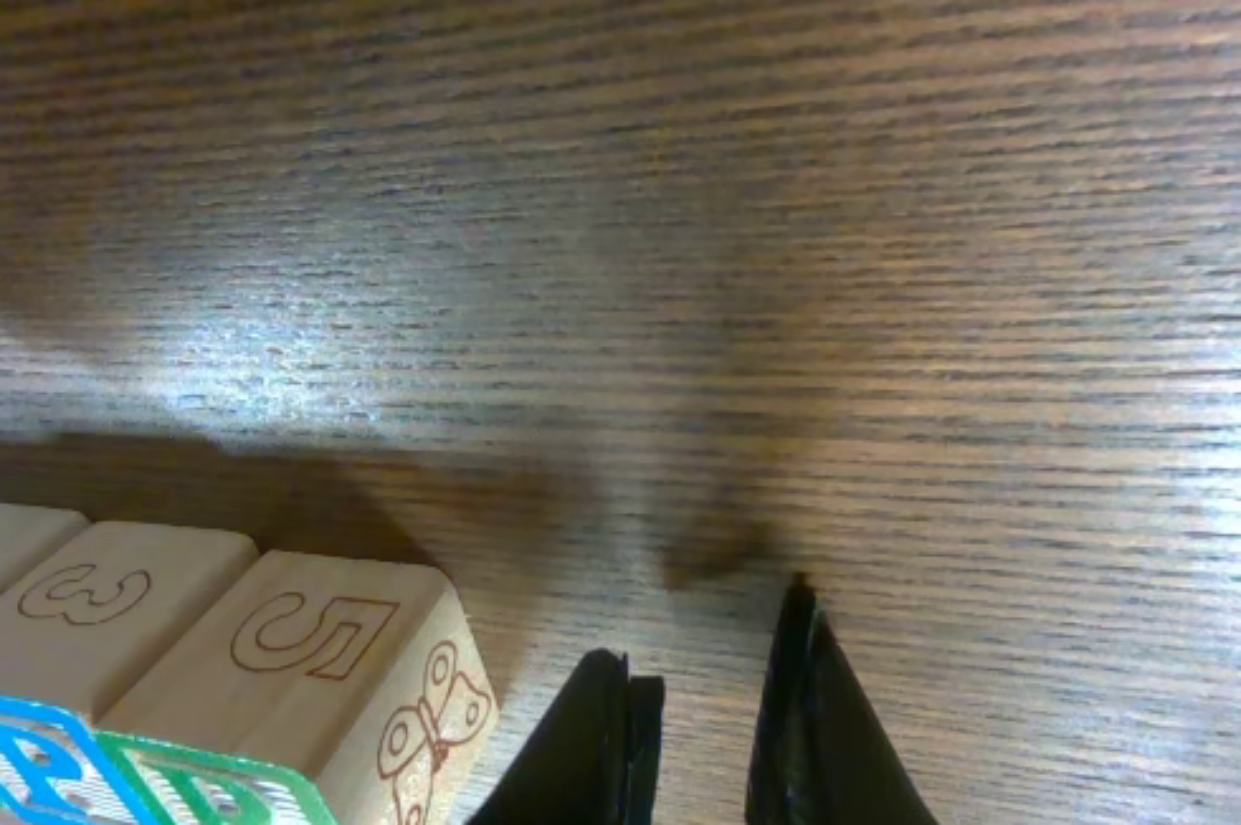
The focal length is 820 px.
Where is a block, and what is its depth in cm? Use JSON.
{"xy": [295, 737], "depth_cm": 8.8}
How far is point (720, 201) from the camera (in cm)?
7.2
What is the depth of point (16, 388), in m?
0.112
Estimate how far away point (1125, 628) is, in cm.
8.3
